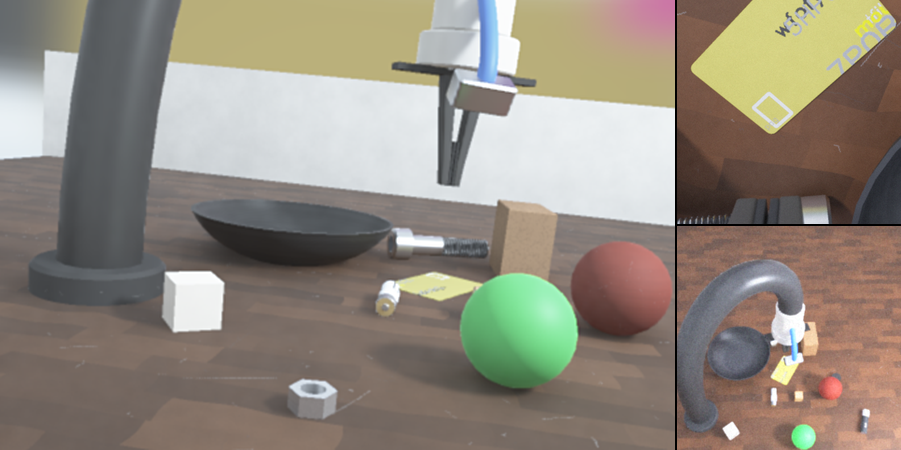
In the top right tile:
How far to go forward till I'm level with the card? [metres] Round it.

About 0.08 m.

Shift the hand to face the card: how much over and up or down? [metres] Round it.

Adjust 0.00 m to the right and 0.02 m up.

